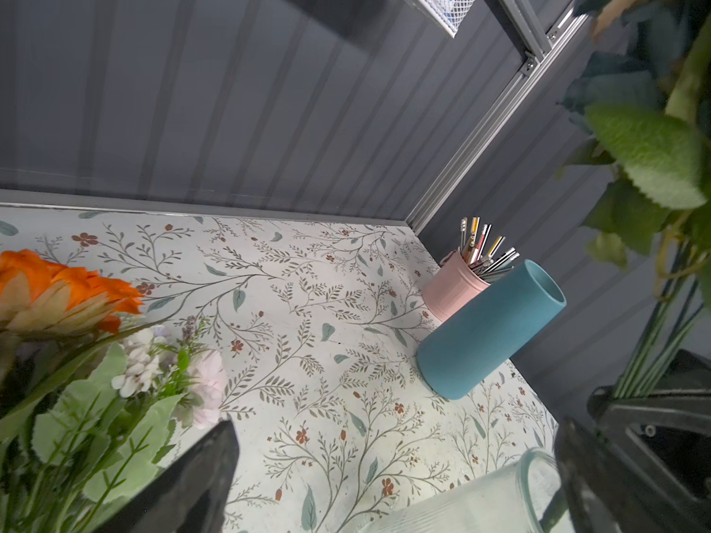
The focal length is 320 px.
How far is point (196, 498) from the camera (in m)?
0.076
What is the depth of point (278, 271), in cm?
45.0
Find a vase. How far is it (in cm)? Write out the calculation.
Location: (500, 319)
Opposite edges: (427, 382), (550, 277)
Size in pixels = √((550 - 427)² + (382 - 277)²) = 162 px
Physical size ≈ 21.8 cm
Distance from the camera = focal length · physical size / size in pixels = 320 · 21.8 / 162 = 43.1 cm
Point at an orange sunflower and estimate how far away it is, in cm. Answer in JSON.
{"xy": [31, 296], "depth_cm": 15.6}
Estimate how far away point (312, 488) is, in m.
0.297
